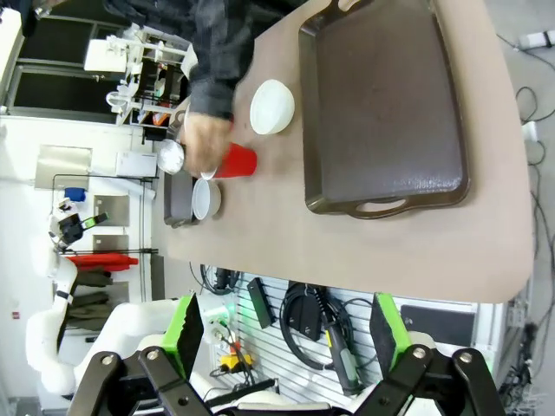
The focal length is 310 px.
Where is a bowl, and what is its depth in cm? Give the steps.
Position in the image: (272, 106)
Endpoints: (263, 134), (281, 82)
Span in pixels = sqrt((281 - 263)^2 + (134 - 82)^2) = 55 px
Physical span ≈ 10.8 cm
Distance = focal length * physical span / span in pixels = 310 * 10.8 / 55 = 60.9 cm
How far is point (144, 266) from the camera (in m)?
3.989
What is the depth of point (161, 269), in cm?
409.1
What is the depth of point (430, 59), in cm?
37.4
